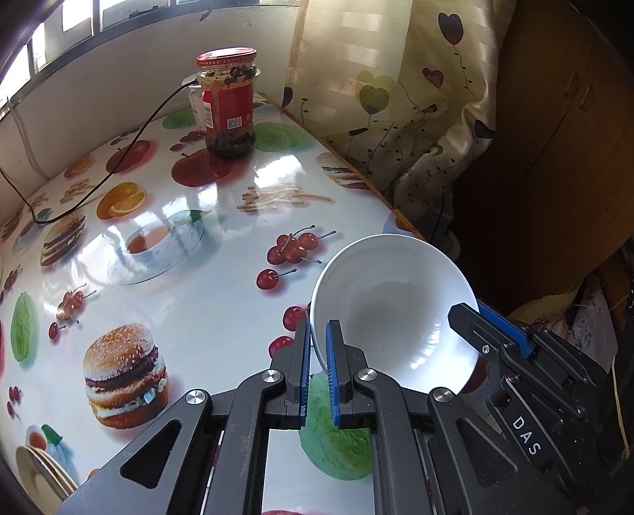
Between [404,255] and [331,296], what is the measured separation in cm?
5.7

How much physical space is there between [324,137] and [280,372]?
1.374 ft

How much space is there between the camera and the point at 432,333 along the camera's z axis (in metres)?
0.147

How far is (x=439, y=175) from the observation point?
1.265 feet

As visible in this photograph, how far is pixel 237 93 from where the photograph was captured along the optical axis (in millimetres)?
199

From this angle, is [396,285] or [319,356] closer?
[319,356]

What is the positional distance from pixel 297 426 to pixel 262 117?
0.402 m

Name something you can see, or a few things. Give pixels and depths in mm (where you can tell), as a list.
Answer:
- table (221, 317): 174 mm
- heart-patterned curtain (404, 99): 325 mm
- black cable (123, 161)
- white bowl (396, 309): 152 mm

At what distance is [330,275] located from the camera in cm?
13.5

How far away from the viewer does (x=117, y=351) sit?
14.2 cm

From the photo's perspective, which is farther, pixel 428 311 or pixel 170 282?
pixel 170 282

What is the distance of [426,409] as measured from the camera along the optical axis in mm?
62

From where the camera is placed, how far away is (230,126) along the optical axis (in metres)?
0.229

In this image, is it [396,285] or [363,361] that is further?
[396,285]

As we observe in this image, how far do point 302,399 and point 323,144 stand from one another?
31.8 cm

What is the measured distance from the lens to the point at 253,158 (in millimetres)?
273

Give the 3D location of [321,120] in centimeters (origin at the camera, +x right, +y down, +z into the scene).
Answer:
(1.0, -25.5, 37.1)

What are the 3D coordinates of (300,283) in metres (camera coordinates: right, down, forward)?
(-0.012, 0.013, 0.197)
